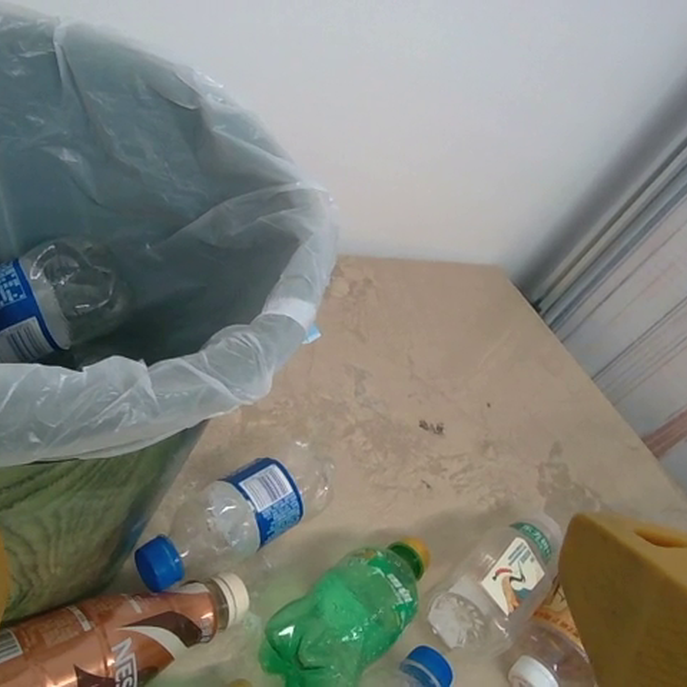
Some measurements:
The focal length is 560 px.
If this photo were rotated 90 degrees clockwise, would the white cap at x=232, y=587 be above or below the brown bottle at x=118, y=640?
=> Below
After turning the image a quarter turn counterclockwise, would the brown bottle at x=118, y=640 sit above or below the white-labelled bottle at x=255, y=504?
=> Below
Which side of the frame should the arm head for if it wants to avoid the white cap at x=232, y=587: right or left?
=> Right
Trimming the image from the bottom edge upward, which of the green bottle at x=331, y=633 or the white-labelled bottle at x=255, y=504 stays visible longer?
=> The white-labelled bottle
